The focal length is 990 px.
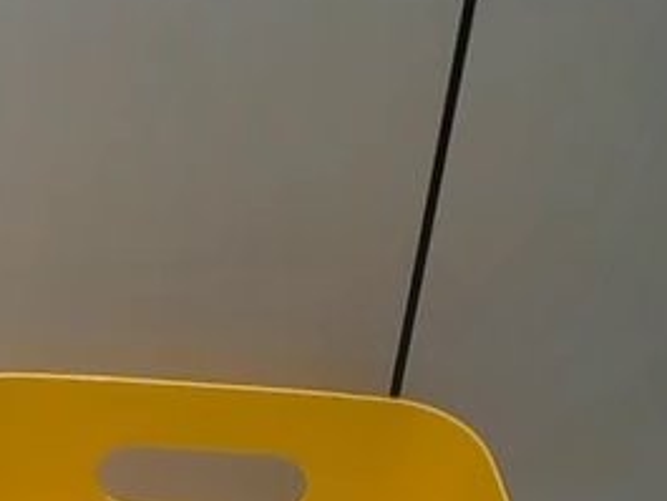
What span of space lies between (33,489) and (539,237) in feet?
0.698

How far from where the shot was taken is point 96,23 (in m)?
0.324

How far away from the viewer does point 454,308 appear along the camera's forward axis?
1.272ft

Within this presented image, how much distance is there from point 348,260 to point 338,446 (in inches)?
2.76

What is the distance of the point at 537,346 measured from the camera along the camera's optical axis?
399 mm

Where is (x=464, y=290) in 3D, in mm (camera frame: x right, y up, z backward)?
(50, -16, -384)

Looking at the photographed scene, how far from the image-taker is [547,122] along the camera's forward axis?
1.154 feet

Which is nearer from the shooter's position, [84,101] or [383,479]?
[84,101]

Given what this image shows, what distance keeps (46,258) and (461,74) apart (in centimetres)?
16.3

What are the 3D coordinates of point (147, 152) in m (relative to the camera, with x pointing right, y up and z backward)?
(-0.065, 0.034, -0.347)

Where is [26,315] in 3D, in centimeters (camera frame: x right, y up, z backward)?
(-11.9, -2.5, -37.5)

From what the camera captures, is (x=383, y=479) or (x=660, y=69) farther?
(x=383, y=479)

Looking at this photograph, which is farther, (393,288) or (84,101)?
(393,288)

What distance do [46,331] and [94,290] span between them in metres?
0.027

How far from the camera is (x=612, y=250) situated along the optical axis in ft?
1.242

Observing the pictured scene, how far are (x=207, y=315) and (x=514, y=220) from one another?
4.76 inches

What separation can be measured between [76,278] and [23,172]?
4.6cm

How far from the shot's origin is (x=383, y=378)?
0.402m

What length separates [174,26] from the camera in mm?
326

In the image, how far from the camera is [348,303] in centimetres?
38.3

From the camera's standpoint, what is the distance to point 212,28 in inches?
12.91
